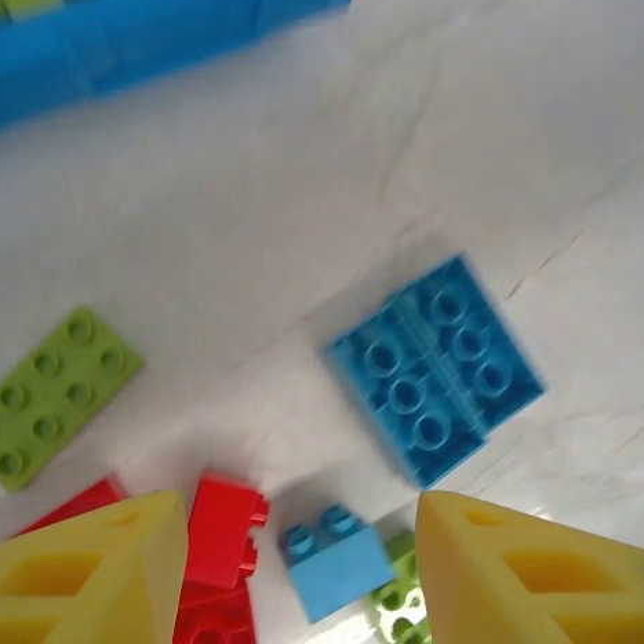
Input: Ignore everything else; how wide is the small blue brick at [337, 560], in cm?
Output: Something like 3.1 centimetres.
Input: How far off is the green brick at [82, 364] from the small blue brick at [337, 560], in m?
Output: roughly 0.112 metres
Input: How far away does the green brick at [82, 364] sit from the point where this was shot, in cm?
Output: The camera is 19.6 centimetres from the green brick at [82, 364].
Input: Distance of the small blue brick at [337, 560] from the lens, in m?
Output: That's 0.177 metres.
